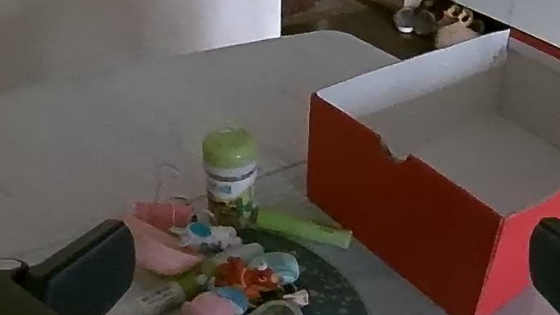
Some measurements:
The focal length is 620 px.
Query: how wide the green-lidded jar is?
A. 41 millimeters B. 306 millimeters C. 81 millimeters D. 157 millimeters
Result: A
Query: Next: the tall red box or the green-lidded jar, which is closer to the camera?
A. the tall red box B. the green-lidded jar
Result: B
